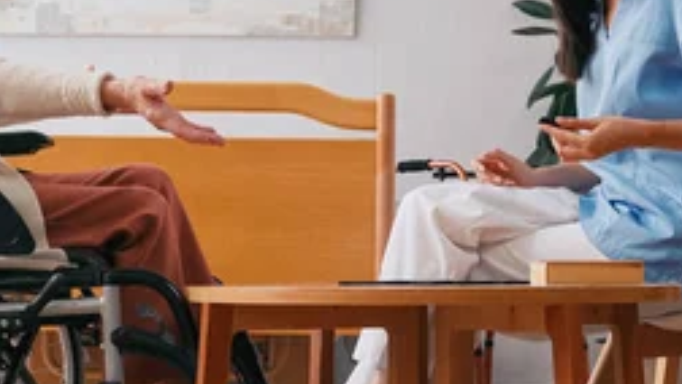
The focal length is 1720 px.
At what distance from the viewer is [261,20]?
16.5 ft

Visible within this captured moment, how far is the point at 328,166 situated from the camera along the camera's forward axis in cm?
374

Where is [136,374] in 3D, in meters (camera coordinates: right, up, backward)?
(-0.25, -0.22, -2.10)

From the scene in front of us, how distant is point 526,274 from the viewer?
248 cm

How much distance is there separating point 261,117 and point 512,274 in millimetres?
2566

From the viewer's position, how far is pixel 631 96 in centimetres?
250

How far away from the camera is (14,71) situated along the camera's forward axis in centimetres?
207

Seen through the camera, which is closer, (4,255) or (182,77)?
(4,255)

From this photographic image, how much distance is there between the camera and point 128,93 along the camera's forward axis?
6.66 ft

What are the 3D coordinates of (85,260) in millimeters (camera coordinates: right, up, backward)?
(-320, -86, -2137)

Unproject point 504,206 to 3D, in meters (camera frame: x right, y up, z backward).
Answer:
(0.23, -0.02, -2.49)

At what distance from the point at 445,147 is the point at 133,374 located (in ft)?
10.0

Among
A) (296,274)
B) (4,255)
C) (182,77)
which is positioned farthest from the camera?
(182,77)

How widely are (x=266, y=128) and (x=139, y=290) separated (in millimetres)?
2872

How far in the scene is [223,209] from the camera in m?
3.74

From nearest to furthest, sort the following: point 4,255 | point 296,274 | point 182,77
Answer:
point 4,255, point 296,274, point 182,77

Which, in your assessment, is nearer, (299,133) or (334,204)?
(334,204)

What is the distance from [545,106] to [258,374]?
9.81ft

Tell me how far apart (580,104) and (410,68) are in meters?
2.39

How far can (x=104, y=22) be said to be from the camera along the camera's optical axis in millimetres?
5005

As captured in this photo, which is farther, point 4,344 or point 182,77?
point 182,77

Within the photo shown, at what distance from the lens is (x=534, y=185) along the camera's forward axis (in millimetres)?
2496

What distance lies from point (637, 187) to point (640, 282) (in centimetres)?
48
